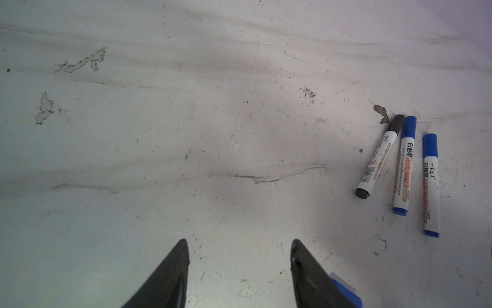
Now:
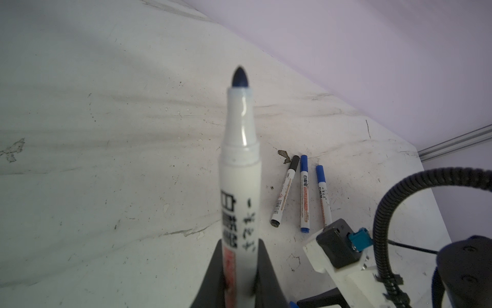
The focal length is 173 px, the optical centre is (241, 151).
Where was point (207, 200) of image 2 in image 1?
[282, 148]
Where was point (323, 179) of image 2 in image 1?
[434, 153]
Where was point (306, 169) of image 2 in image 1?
[412, 134]
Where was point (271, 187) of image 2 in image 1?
[360, 150]
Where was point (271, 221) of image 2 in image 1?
[357, 190]
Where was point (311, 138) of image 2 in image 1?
[422, 96]
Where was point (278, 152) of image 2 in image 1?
[374, 107]
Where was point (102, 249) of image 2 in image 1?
[174, 176]
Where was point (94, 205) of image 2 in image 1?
[167, 129]
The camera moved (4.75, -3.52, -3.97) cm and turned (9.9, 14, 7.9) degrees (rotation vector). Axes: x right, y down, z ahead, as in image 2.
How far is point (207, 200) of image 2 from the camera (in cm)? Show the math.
In image 1: (282, 148)
Lens distortion: small
Without the rotation = (282, 148) rotated by (-9.9, -14, -7.9) degrees = (240, 175)
Disparity in x = 240 - 207 = 33 px
Pixels from centre = 240 - 241 = -1 px
Depth = (focal length * move right - pixels from centre * move ahead) / disparity = (173 * 4.75 - (-1) * (-3.97)) / 33 = (821.75 - 3.97) / 33 = 817.78 / 33 = 24.8 cm
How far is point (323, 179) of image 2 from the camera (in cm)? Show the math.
In image 1: (434, 153)
Lens distortion: small
Without the rotation = (434, 153) rotated by (-9.9, -14, -7.9) degrees = (360, 161)
Disparity in x = 360 - 323 = 37 px
Pixels from centre = 360 - 241 = 119 px
Depth = (focal length * move right - pixels from centre * move ahead) / disparity = (173 * 4.75 - 119 * (-3.97)) / 37 = (821.75 - (-472.43)) / 37 = 1294.18 / 37 = 35.0 cm
